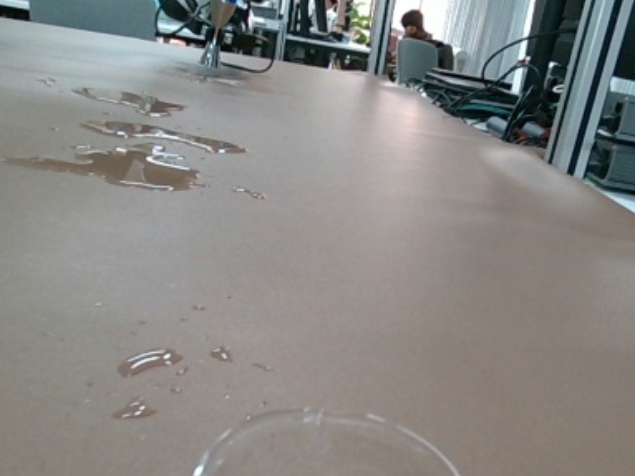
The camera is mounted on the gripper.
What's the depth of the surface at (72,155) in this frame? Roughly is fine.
approximately 545 millimetres
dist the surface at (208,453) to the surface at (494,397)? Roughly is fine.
approximately 127 millimetres
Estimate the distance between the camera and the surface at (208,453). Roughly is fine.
approximately 212 millimetres
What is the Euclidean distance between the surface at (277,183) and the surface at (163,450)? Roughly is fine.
approximately 363 millimetres
